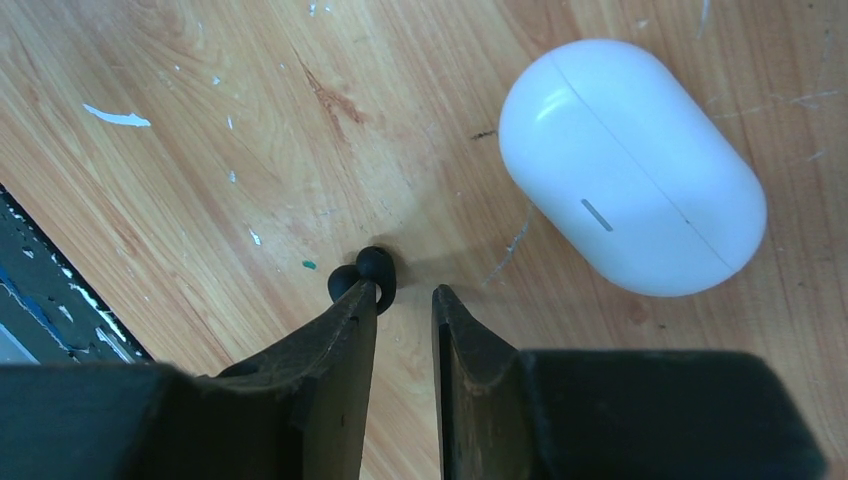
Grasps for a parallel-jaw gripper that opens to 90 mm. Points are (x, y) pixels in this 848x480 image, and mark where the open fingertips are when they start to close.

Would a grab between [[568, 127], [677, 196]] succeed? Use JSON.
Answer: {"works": false, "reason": "too_narrow"}

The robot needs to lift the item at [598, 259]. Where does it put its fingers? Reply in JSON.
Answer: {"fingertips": [[524, 230], [753, 66]]}

